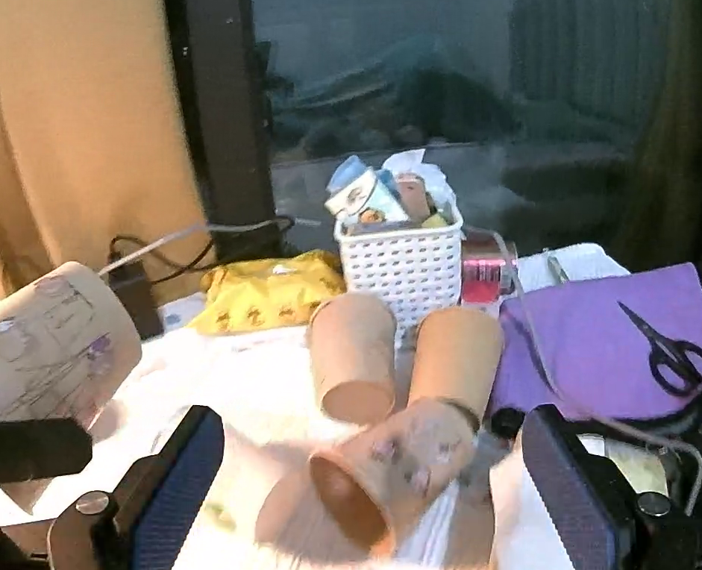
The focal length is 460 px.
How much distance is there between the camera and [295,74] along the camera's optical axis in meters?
0.431

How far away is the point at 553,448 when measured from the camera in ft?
0.298

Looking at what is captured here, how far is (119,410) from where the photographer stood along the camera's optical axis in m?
0.369

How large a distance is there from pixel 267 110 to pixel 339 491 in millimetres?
357

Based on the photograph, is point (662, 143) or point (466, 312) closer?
point (466, 312)

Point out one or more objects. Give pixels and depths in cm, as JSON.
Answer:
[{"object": "purple cloth", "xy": [611, 349], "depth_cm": 31.6}, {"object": "yellow bag", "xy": [268, 297], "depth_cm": 39.9}]

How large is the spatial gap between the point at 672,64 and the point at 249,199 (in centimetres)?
80.5

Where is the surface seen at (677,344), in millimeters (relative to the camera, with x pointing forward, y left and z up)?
(298, -260, -48)

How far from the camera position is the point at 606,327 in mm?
334

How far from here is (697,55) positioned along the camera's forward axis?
0.606 metres

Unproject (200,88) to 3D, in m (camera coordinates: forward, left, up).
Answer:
(0.399, 0.147, 0.189)

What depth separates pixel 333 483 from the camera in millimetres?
267

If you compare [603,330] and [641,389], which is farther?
[603,330]

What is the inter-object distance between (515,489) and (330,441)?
0.153 meters

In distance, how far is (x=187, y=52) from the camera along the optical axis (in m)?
0.379

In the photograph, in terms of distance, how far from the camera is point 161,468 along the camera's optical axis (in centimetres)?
8.5

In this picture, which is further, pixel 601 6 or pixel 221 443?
pixel 601 6

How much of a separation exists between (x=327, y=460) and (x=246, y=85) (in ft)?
1.143
